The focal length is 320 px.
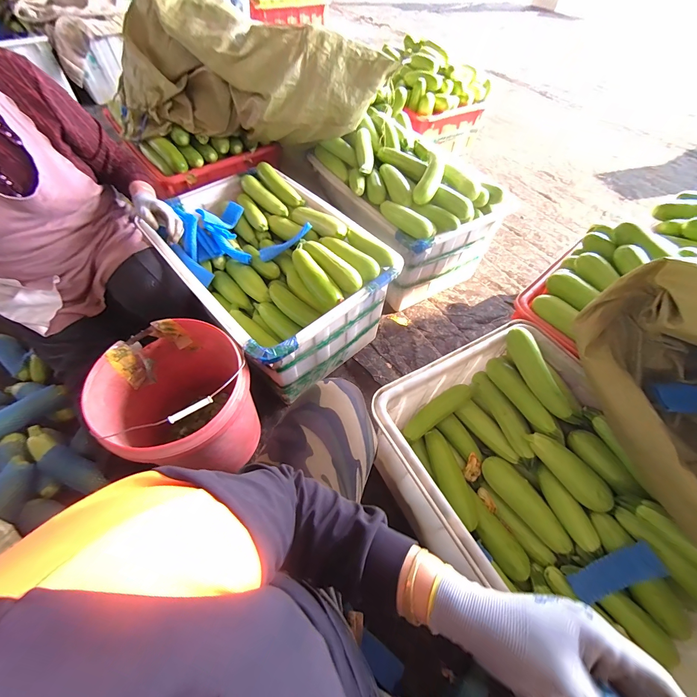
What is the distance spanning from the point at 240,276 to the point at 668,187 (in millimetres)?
2411

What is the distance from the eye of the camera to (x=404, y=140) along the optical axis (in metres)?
1.134

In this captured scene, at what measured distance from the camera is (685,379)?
0.610 m

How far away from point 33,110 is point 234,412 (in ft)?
2.655

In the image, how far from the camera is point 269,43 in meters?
0.924

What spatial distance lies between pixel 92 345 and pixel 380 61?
1.157 metres

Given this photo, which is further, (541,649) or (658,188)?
(658,188)

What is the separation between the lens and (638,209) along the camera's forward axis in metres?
1.644

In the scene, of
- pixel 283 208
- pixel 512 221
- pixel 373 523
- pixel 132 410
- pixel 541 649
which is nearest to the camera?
pixel 541 649

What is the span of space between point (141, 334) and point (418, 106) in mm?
1526

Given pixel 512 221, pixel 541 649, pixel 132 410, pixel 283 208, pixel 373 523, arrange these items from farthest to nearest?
pixel 512 221, pixel 283 208, pixel 132 410, pixel 373 523, pixel 541 649

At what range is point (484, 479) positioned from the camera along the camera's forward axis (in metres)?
0.785

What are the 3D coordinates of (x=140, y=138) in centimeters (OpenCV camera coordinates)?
(-70.3, -70.9, 106.7)

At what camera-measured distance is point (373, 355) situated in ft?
3.671

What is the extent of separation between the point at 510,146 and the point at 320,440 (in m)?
2.417

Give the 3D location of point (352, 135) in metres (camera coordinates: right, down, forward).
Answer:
(0.013, -0.767, 1.138)

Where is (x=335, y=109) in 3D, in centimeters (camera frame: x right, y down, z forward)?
(-4.2, -74.2, 98.1)

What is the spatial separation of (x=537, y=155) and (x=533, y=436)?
2086 mm

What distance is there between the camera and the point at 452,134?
63.22 inches

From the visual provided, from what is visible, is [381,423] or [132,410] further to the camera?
[132,410]

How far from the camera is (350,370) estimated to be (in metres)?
1.080

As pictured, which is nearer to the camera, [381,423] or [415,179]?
[381,423]

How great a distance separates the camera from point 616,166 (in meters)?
1.972
